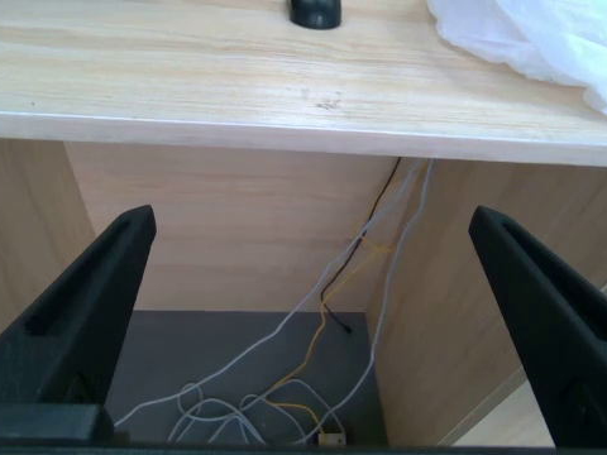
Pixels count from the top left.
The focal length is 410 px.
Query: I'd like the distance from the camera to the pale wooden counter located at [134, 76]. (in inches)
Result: 11.7 in.
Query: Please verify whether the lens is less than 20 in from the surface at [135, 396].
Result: No.
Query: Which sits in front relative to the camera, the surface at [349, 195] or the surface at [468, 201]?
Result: The surface at [468, 201].
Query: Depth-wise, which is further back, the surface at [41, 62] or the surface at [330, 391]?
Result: The surface at [330, 391].
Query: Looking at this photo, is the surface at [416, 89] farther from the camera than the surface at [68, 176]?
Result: No.
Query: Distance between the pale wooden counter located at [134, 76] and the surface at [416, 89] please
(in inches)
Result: 8.4 in.
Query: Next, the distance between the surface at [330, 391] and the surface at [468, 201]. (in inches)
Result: 25.2 in.
